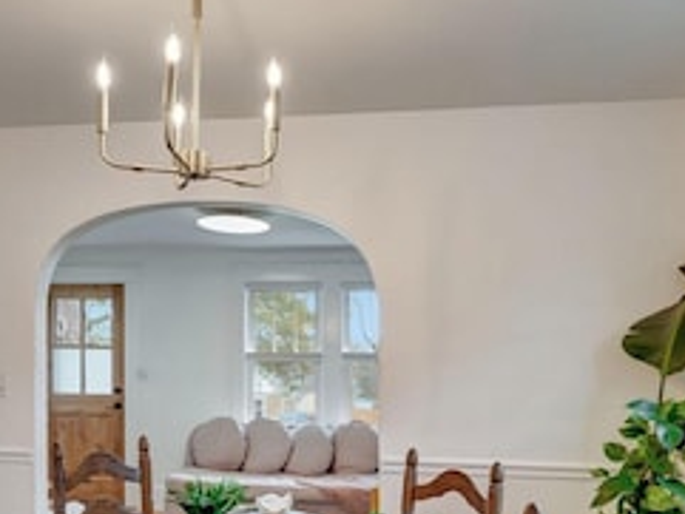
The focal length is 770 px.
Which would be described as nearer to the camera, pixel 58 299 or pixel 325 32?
pixel 325 32

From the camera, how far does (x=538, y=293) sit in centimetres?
335

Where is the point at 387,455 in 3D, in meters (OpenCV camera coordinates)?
(0.18, 0.86, 3.24)

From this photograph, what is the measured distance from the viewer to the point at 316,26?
2.65 meters

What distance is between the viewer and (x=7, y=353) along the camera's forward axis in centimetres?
338

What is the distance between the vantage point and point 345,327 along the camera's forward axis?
7.06 metres

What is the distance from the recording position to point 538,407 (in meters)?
3.28

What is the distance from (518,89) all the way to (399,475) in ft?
5.26

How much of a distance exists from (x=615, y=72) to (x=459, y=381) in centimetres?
130

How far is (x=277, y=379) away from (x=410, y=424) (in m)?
3.88

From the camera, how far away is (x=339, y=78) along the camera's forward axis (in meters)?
3.07

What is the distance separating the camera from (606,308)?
3.32 m

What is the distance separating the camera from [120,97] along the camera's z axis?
10.6 feet

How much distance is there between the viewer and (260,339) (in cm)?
713

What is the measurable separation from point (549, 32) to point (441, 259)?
100 centimetres

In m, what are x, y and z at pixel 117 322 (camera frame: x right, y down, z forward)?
(-2.15, 0.65, 7.15)

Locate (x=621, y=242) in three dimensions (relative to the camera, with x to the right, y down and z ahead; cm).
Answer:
(111, -2, 335)

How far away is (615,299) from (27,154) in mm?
2635

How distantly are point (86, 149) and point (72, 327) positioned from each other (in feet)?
13.6
